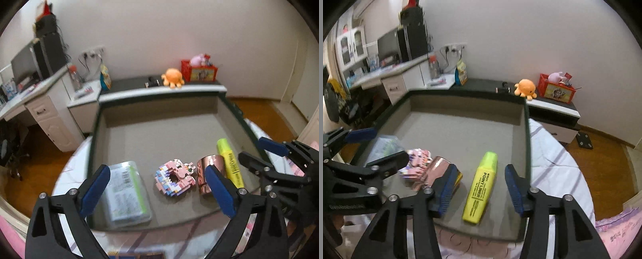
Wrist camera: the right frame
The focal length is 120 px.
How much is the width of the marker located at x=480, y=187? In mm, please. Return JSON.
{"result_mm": 25}
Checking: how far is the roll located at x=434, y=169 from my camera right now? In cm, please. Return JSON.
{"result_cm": 13.5}
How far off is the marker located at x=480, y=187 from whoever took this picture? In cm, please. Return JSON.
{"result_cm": 13.7}
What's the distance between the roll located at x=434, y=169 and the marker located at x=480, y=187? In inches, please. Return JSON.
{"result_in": 2.3}
